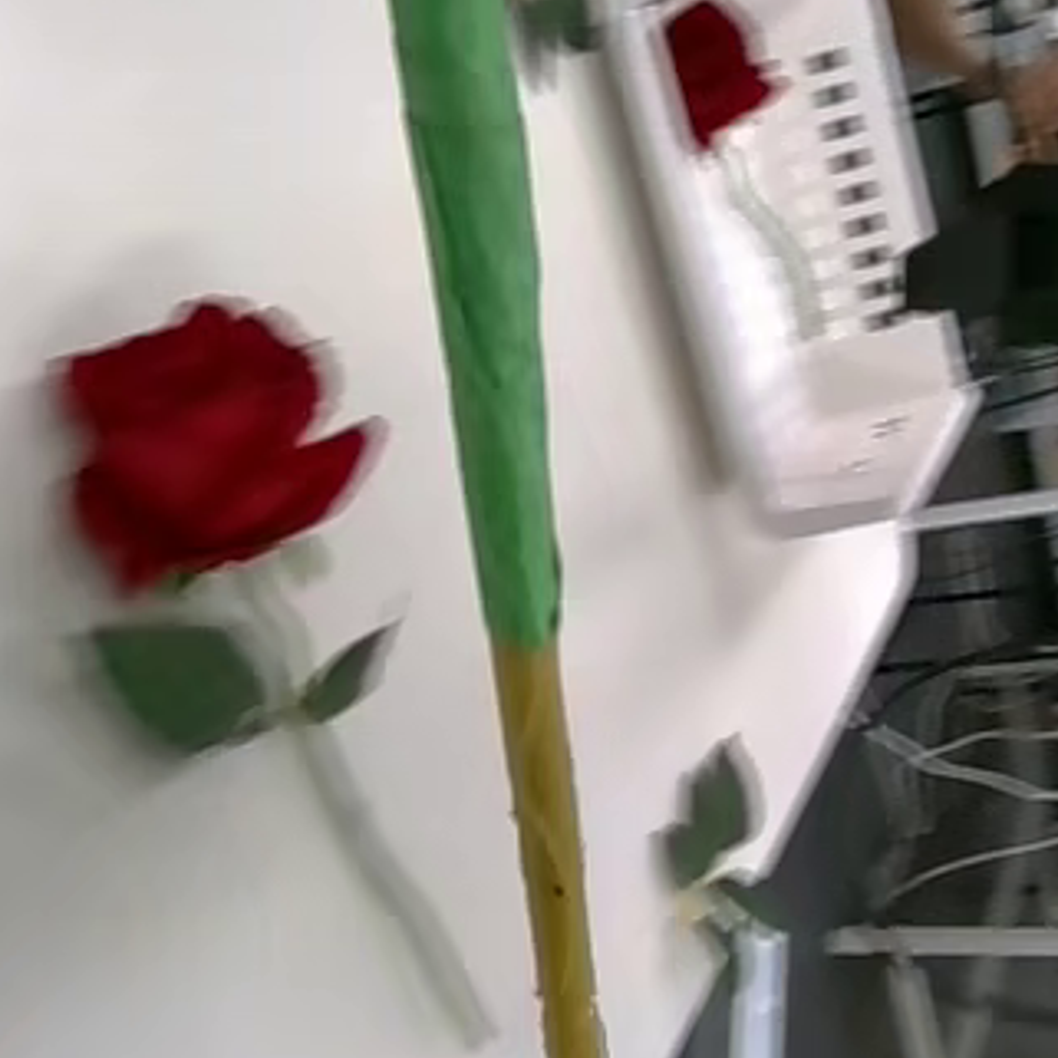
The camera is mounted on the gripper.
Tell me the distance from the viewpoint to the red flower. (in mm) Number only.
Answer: 785
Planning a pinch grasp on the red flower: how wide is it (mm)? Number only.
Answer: 49
